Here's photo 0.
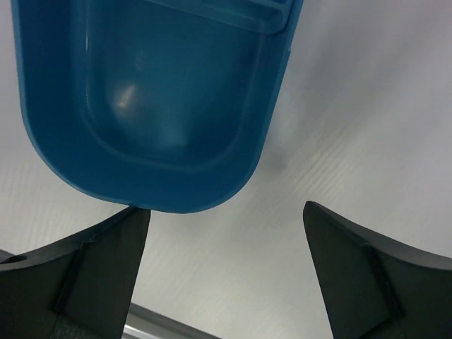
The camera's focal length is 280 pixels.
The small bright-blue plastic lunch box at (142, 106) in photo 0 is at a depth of 14.9 cm.
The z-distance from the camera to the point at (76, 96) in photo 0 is 14.0 cm.
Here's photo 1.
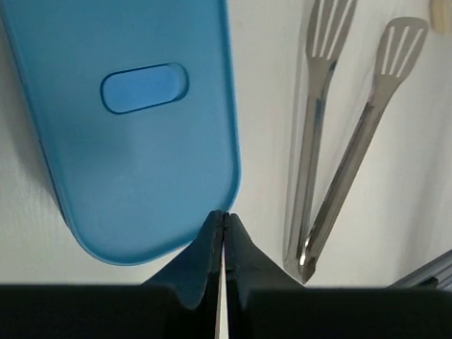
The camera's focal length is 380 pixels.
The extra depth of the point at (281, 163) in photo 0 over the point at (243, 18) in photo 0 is 3.5 cm.
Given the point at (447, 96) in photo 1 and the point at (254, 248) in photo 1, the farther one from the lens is the point at (447, 96) in photo 1.
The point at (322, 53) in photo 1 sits 29.1 cm from the camera.
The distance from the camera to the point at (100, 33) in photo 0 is 13.5 cm.
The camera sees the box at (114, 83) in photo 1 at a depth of 17.6 cm.
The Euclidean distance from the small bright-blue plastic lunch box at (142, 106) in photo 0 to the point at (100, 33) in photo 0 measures 3.9 cm.
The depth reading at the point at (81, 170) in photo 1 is 17.9 cm.
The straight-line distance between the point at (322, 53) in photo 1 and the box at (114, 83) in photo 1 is 17.9 cm.
